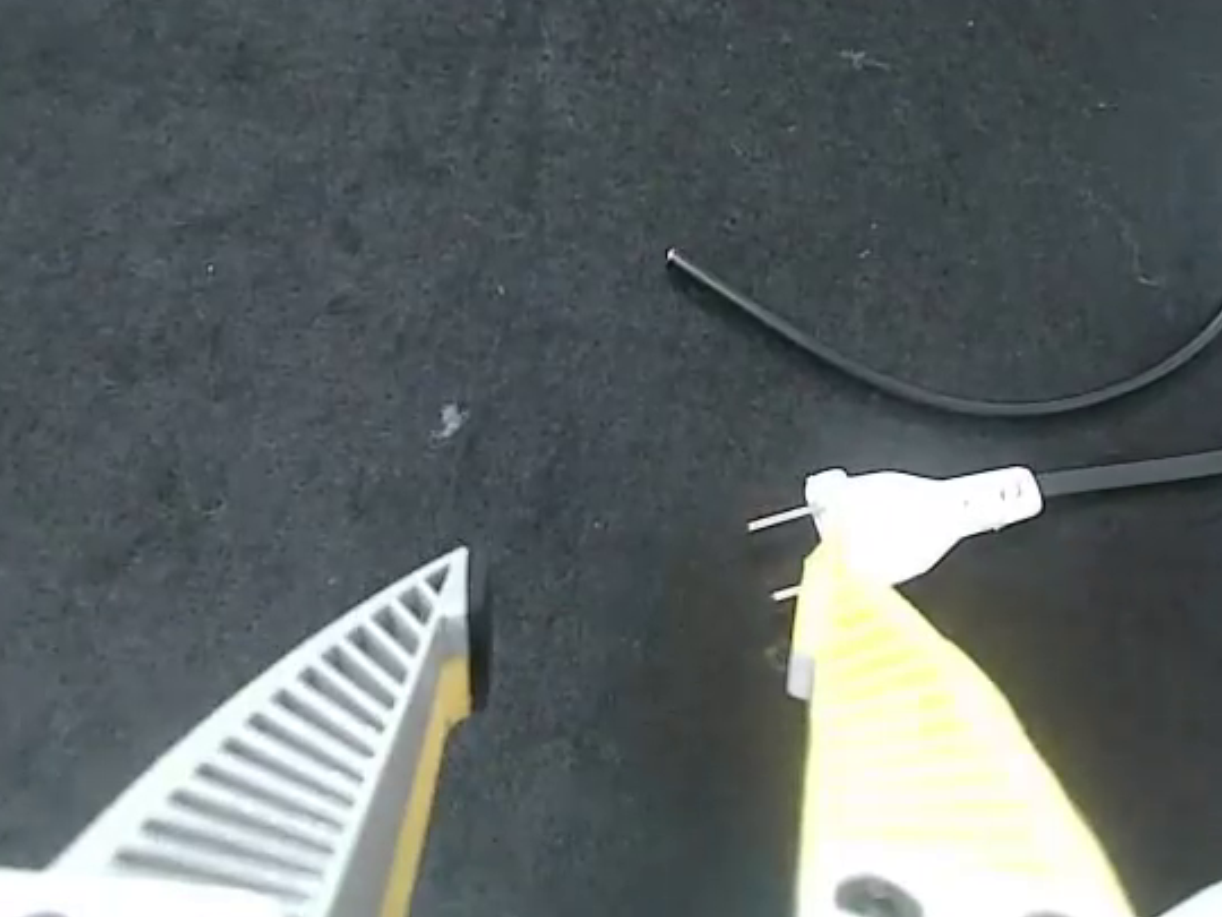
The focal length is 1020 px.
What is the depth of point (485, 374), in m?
0.193
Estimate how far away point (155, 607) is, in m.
0.182
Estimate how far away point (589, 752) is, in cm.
17.5
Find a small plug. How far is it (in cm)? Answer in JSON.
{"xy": [917, 512], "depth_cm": 17.6}
